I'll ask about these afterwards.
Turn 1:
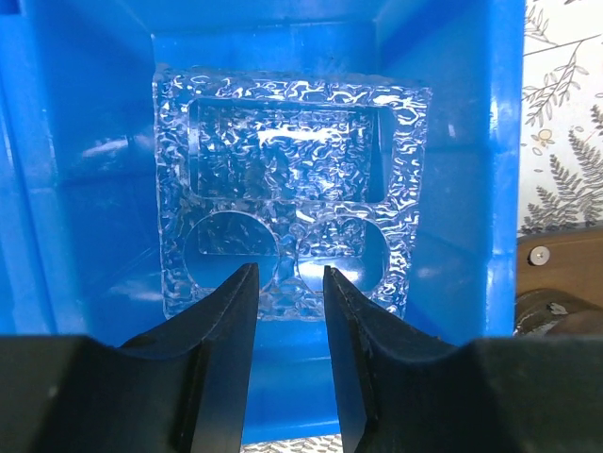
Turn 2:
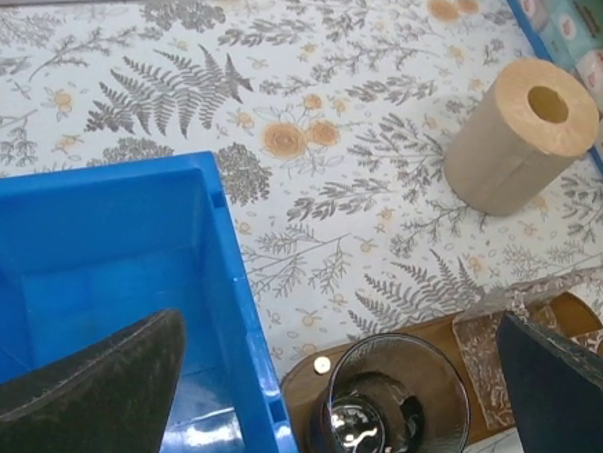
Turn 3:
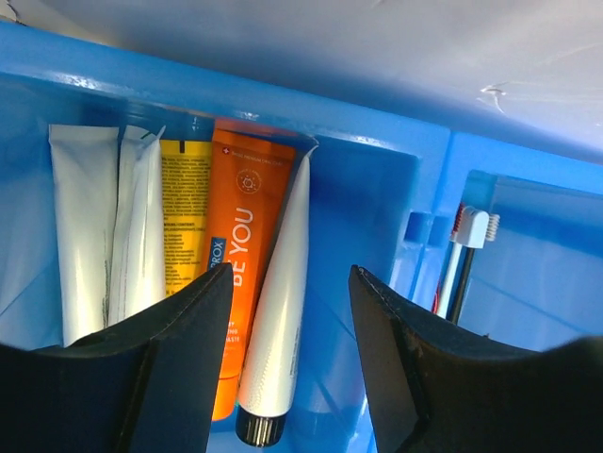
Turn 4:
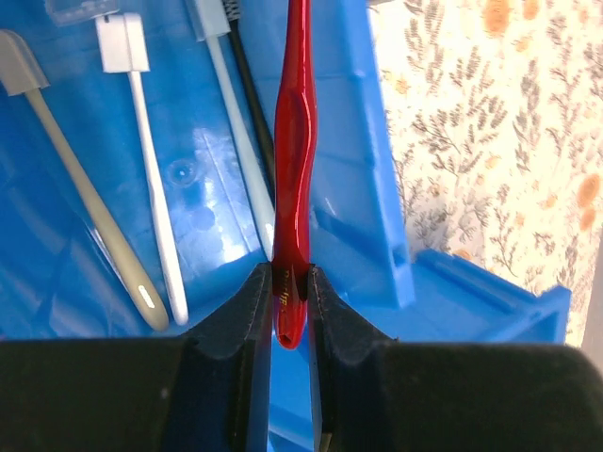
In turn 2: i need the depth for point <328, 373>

40 cm.

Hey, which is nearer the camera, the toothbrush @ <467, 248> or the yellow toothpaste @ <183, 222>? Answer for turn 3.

The yellow toothpaste.

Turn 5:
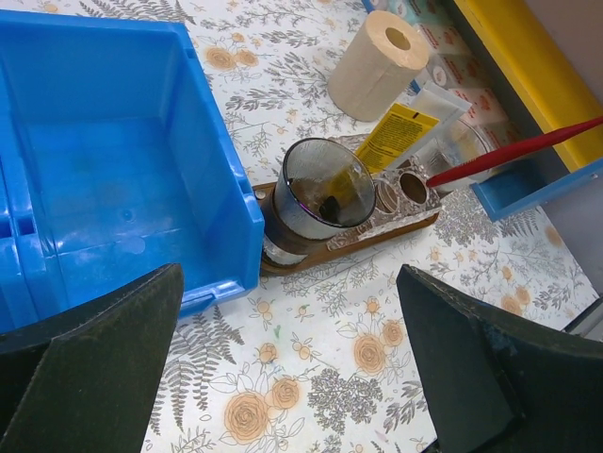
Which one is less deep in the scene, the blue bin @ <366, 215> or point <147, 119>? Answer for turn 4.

The blue bin @ <366, 215>.

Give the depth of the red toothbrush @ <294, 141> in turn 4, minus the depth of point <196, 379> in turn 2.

-29 cm.

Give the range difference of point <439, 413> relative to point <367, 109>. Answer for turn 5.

-42 cm.

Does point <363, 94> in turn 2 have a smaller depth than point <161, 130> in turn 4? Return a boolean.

False

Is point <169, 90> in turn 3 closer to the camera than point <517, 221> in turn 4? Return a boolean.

True

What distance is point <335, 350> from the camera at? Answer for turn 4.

7 cm.

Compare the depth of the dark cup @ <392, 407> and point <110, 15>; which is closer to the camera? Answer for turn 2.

The dark cup @ <392, 407>.

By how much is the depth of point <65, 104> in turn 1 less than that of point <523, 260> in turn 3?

13 cm.

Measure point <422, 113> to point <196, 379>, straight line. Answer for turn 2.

35 cm.

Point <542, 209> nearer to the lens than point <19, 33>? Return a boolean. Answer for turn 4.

False

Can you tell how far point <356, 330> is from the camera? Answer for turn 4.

8 cm.

